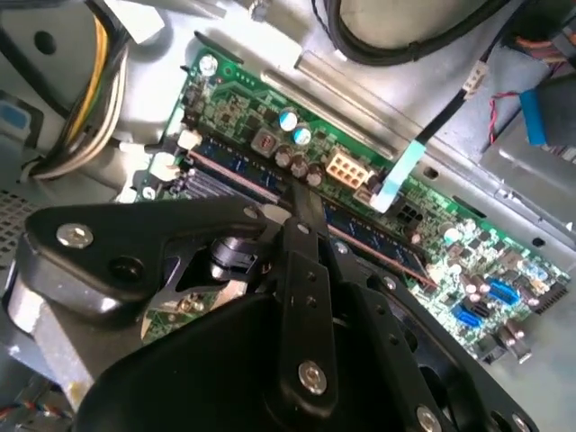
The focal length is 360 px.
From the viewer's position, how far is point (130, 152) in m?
0.176

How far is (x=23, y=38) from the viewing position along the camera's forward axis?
0.163 meters

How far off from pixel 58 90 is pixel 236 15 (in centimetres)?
9.6

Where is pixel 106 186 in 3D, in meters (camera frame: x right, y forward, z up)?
(-0.098, 0.192, 0.016)

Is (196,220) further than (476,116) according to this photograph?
No

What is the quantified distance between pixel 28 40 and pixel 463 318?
0.273m

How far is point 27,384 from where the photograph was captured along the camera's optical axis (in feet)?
0.685

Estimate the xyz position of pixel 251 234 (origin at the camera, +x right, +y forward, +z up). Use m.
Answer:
(-0.011, 0.107, -0.006)

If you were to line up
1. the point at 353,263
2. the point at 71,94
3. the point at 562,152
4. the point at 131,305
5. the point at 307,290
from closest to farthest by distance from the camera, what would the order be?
the point at 131,305, the point at 307,290, the point at 353,263, the point at 562,152, the point at 71,94

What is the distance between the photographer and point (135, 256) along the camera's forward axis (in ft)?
0.238

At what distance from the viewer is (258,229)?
0.108 metres

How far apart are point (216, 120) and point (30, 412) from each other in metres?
0.201

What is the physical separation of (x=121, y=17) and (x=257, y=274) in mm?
106

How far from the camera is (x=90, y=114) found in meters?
0.167

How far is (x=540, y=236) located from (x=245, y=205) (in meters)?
0.187

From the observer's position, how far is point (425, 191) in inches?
7.27

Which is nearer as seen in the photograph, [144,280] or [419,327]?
[144,280]

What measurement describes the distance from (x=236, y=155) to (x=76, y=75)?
8.8 centimetres

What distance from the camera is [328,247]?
122mm

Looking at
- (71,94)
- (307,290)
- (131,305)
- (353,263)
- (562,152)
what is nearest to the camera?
(131,305)

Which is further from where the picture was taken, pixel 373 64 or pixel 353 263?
pixel 373 64

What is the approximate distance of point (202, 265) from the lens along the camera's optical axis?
10.5 cm

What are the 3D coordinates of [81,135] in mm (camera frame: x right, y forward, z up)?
(-99, 170, 38)
